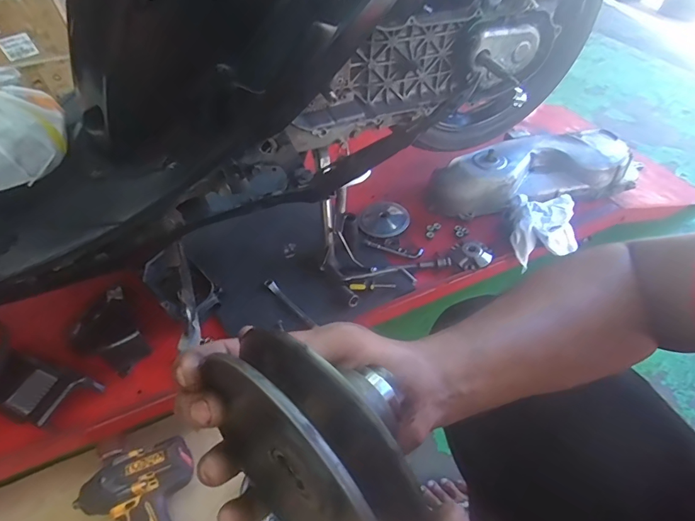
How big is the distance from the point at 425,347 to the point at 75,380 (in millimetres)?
657

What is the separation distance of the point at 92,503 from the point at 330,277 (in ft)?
1.765

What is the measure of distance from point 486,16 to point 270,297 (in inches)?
23.25

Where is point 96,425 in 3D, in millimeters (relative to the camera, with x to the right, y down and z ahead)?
(-390, 257, 678)

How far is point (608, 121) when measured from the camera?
149.3cm

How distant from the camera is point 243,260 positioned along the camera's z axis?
832mm

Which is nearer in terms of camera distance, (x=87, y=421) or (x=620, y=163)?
(x=87, y=421)

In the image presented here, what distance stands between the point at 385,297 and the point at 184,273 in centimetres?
34.5

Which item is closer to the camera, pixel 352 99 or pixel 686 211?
pixel 352 99

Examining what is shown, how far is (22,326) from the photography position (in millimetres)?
864

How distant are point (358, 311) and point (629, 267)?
50.0 centimetres

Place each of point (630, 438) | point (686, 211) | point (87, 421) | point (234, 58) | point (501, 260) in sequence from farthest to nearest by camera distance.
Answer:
point (686, 211) > point (501, 260) > point (87, 421) > point (234, 58) > point (630, 438)

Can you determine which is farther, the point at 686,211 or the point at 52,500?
the point at 686,211

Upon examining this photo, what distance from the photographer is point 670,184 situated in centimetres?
117.6

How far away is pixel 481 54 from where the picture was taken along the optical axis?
2.364 ft

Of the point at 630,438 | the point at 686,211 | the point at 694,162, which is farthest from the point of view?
the point at 694,162

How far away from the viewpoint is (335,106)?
72.6 cm

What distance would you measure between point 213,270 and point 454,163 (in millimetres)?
529

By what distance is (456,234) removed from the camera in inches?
35.31

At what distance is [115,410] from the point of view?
0.692 meters

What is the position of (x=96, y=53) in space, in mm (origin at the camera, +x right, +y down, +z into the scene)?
(-312, -256, 550)

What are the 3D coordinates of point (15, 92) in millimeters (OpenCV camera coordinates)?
(-471, -238, 632)

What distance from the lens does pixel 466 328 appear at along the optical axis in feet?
0.957
